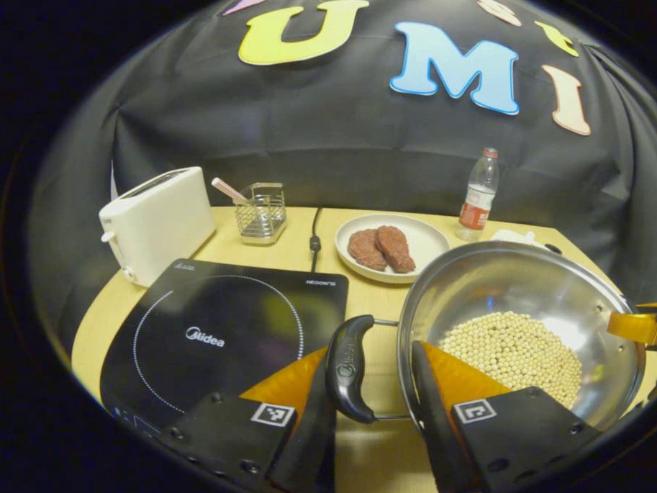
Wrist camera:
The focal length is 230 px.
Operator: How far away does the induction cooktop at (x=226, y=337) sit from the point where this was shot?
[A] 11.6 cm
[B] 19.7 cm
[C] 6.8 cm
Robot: B
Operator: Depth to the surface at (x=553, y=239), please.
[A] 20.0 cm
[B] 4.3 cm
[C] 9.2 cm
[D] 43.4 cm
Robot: D
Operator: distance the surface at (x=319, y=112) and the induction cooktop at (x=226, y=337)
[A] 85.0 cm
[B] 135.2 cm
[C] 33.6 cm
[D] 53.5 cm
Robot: D
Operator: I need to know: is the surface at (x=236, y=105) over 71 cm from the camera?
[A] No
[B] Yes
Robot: A
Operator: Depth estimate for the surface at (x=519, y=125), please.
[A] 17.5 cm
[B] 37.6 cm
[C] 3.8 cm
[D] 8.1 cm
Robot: B
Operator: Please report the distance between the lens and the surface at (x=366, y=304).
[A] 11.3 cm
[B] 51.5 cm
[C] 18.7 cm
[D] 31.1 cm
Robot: D
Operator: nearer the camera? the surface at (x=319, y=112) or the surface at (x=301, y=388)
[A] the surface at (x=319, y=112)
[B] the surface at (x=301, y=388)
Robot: B
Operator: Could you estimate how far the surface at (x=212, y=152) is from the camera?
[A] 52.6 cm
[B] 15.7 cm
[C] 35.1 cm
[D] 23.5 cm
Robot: A
